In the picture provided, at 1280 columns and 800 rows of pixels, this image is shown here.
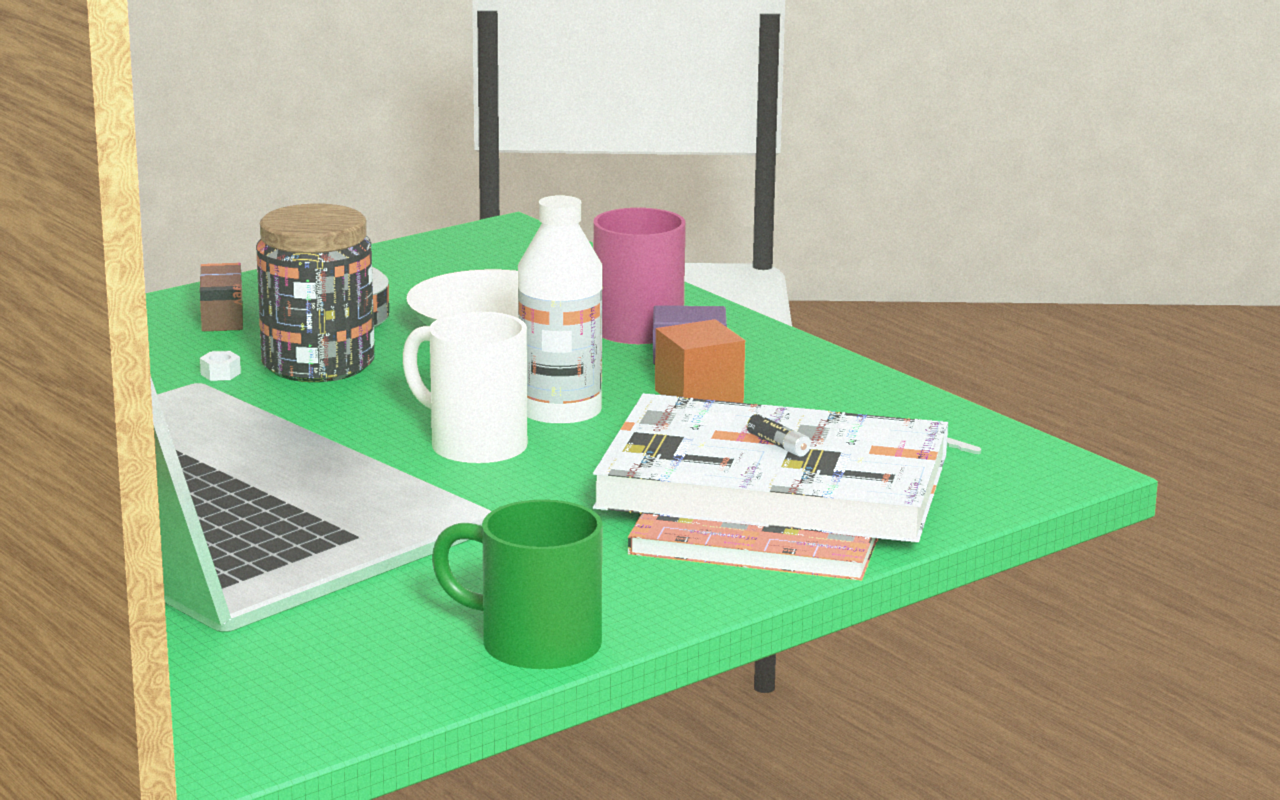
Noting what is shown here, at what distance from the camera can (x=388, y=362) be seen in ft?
6.63

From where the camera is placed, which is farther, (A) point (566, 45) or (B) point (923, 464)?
(A) point (566, 45)

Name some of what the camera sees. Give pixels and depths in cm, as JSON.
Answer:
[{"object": "mug", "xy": [533, 581], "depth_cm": 153.5}, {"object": "box", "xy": [221, 297], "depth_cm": 207.2}]

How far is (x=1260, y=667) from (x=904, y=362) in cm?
120.9

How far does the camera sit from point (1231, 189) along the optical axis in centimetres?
486.9

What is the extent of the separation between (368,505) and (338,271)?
267 millimetres

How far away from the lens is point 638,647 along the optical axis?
5.194ft

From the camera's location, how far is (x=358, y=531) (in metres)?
1.71

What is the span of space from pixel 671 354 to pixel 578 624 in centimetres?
42.1

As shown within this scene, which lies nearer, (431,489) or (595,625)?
(595,625)

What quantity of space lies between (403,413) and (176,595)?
0.35 m

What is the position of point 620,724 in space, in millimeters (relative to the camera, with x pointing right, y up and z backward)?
(-25, -418, -3420)

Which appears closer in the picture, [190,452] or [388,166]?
[190,452]

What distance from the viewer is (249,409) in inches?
74.72

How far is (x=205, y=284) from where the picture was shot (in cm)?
207.8

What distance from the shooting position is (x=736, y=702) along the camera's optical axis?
3.48 meters

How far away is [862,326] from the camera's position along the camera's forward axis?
189.86 inches

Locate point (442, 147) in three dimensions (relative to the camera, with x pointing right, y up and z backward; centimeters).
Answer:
(-36.1, 46.1, -484.4)
